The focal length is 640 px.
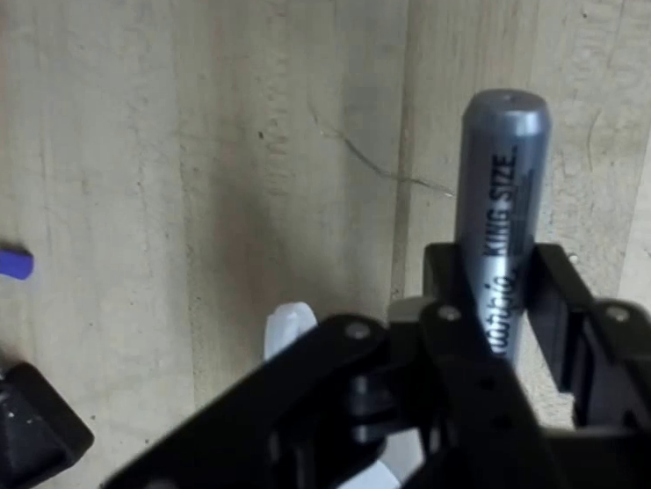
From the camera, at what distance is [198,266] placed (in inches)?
11.57

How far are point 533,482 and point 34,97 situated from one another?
0.267 metres

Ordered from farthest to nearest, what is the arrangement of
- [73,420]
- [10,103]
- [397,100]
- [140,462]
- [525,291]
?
[73,420] > [10,103] > [397,100] > [525,291] > [140,462]

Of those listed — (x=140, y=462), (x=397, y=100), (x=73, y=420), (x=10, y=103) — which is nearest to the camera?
(x=140, y=462)

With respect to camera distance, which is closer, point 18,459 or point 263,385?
point 263,385

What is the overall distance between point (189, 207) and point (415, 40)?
11.9cm

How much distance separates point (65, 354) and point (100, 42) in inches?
6.06

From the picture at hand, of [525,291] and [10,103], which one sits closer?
[525,291]

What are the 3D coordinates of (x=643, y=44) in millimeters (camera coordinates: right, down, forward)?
(113, -71, 218)

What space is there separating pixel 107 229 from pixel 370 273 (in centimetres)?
11.9

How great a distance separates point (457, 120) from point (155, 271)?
151mm

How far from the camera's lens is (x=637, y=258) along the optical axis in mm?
247

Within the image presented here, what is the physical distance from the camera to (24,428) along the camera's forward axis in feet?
1.117

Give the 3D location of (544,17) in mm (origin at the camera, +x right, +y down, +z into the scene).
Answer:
(78, -82, 223)

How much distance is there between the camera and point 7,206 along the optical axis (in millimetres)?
304

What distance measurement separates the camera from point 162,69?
263mm

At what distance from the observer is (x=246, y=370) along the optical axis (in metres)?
0.310

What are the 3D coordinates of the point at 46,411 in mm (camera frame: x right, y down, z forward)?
(-136, 81, 332)

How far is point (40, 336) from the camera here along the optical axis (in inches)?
12.93

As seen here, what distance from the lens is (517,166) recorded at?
0.146 meters

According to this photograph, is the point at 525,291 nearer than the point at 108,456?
Yes

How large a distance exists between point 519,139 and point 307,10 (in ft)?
0.421

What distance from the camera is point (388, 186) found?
0.260 metres
